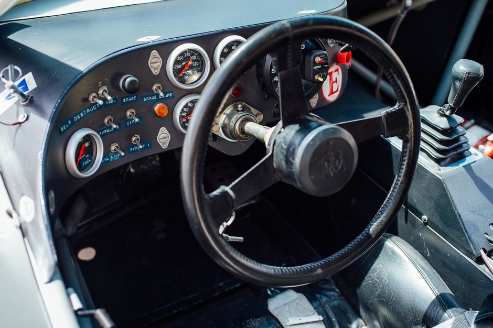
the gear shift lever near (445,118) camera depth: 115.5 centimetres.
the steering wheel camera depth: 85.9 centimetres.
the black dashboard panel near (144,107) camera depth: 107.8 centimetres.
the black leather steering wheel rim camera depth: 83.5 centimetres.
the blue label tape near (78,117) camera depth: 100.5 centimetres.
